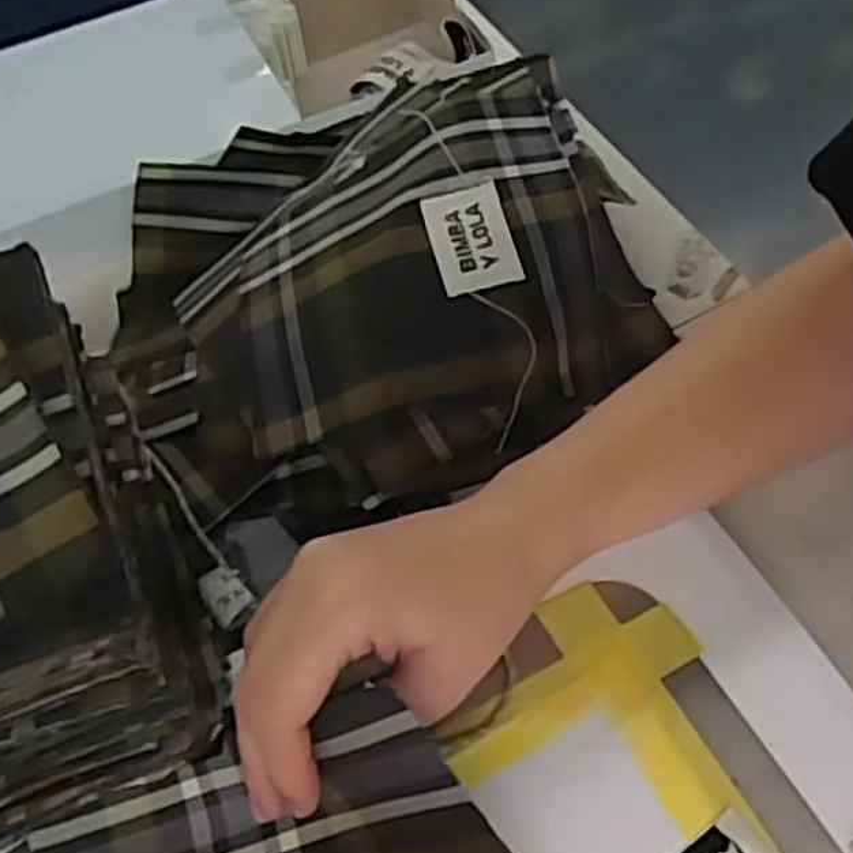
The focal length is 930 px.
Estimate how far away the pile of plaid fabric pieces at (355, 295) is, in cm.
43.1
